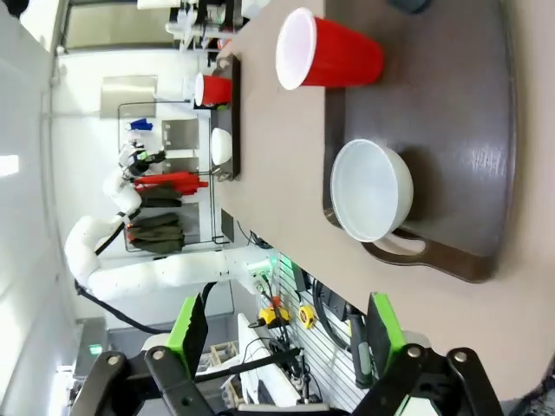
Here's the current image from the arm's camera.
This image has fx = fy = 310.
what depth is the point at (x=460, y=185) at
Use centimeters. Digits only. 26.9
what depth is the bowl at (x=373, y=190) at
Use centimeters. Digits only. 37.4
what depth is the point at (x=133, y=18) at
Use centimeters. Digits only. 323.5
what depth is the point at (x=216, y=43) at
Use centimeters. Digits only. 306.2
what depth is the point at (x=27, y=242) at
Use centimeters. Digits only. 266.1
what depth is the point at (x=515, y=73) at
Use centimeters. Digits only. 19.1
